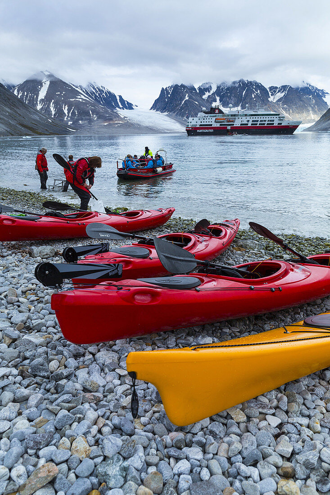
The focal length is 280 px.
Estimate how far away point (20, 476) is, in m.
1.512
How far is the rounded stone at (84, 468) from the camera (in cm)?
159.4
